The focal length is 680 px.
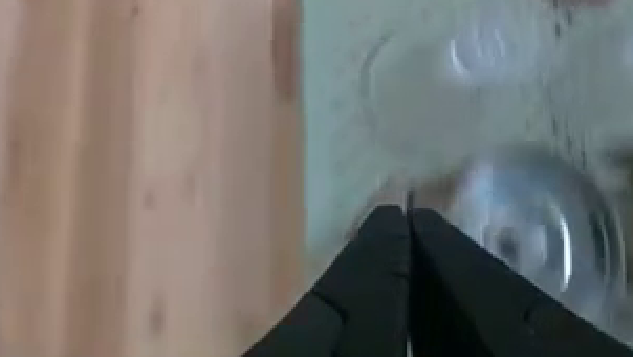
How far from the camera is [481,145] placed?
352 mm

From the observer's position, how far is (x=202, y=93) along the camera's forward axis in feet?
1.58

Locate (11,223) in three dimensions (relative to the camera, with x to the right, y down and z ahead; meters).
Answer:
(-0.192, 0.028, 0.440)

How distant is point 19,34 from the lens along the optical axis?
46.0cm

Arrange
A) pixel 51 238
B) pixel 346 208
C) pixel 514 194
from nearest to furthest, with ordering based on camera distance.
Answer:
pixel 514 194
pixel 346 208
pixel 51 238

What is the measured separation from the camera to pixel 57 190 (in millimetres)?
449

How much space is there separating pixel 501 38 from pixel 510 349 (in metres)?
0.32

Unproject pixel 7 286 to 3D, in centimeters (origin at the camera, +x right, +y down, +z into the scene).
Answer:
(-19.1, 6.6, 43.4)

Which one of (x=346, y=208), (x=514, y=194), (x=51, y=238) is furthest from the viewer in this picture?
(x=51, y=238)

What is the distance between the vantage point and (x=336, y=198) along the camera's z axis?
33.1cm

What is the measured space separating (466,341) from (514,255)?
0.615 ft

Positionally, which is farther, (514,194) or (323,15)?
(323,15)

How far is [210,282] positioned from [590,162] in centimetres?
25.3

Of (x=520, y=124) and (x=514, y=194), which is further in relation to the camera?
(x=520, y=124)

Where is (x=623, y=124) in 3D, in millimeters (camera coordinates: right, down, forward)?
(158, -28, 342)

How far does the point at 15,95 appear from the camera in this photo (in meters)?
0.45

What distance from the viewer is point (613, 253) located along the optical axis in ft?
0.85

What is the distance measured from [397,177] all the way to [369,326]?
0.897 feet

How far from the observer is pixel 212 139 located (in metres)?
0.48

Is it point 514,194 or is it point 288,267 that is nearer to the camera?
point 514,194

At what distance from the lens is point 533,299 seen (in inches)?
2.88

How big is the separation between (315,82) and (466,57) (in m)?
0.08

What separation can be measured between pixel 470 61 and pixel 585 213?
12.4 cm
